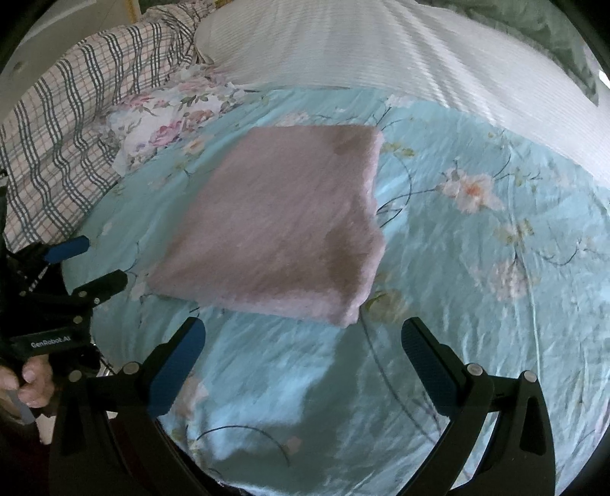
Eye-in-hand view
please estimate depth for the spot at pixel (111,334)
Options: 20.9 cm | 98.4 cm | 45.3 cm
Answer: 20.9 cm
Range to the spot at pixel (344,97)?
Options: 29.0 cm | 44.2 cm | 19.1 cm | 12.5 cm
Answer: 44.2 cm
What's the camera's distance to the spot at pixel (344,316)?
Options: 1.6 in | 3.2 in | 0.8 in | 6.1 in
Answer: 6.1 in
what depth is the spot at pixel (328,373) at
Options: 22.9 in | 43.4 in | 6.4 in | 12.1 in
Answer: 6.4 in
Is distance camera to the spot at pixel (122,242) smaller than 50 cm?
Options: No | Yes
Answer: Yes
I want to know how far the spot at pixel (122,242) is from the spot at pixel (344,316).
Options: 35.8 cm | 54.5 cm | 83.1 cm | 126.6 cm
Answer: 35.8 cm
